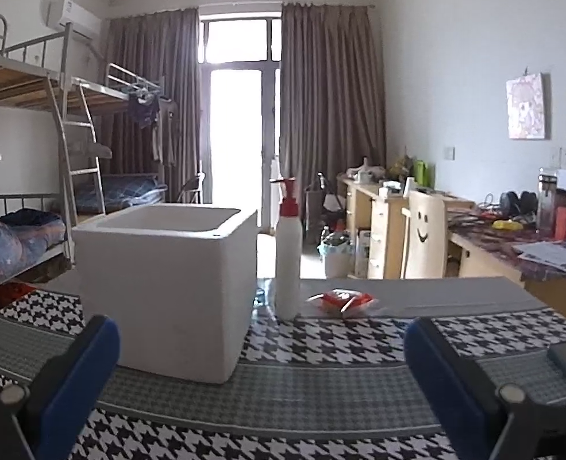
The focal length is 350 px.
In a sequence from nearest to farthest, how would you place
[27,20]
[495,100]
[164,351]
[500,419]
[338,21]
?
[500,419]
[164,351]
[495,100]
[27,20]
[338,21]

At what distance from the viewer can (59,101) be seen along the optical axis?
5.896 ft

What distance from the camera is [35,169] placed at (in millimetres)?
2735

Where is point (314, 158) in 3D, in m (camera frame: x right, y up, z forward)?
(0.353, 0.804, 3.900)

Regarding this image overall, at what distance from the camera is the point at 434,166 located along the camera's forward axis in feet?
8.217

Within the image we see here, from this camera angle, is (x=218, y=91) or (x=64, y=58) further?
(x=218, y=91)

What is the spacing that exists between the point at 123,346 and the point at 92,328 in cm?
29.4

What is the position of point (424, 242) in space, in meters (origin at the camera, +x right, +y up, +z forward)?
(0.549, -0.051, 1.292)

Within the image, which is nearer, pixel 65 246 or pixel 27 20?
pixel 65 246

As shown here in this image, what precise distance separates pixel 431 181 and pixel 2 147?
3.574 meters

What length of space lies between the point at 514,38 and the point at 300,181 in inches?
112.88

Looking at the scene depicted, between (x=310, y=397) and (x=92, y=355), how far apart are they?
28.9cm

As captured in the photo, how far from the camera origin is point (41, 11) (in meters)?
2.333

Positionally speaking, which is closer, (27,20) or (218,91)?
(27,20)

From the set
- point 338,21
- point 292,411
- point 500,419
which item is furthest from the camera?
point 338,21

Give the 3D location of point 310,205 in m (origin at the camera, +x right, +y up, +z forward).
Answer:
(0.272, 0.241, 3.531)

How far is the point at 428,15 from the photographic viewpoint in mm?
2251

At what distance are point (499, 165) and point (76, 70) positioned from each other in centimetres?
411.5

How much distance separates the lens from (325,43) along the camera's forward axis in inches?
143.04

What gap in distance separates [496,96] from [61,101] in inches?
100.85

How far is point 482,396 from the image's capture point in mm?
70

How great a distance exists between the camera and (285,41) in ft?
11.928

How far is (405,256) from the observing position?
157.4 centimetres
